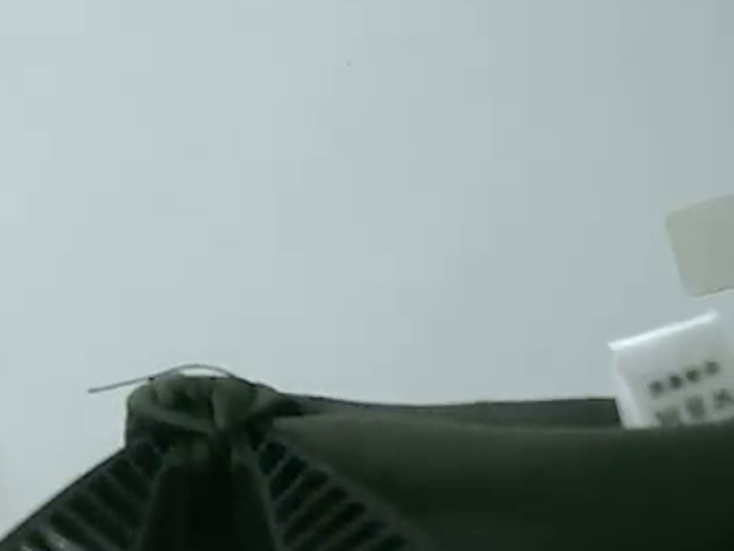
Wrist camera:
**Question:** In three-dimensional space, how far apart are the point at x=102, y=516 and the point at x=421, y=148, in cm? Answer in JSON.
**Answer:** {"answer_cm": 54.6}

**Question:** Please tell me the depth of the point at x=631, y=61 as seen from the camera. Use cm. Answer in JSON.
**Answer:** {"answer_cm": 62.0}

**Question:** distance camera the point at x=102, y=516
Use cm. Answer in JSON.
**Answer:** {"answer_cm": 10.2}

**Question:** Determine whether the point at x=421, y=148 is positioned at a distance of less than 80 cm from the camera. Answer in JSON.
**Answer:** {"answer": true}

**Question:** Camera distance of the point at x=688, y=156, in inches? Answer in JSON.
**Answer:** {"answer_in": 24.3}

